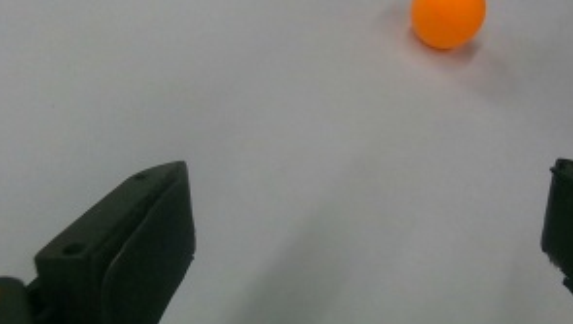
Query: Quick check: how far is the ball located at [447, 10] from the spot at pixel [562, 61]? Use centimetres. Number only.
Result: 8.6
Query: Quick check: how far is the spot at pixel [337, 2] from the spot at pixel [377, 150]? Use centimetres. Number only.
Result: 11.0
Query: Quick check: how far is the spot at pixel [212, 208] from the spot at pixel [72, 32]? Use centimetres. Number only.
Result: 12.6
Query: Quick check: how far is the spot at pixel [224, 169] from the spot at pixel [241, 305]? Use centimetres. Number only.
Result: 5.7
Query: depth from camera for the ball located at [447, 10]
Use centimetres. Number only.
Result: 20.8
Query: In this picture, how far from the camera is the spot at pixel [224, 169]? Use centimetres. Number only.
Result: 18.0
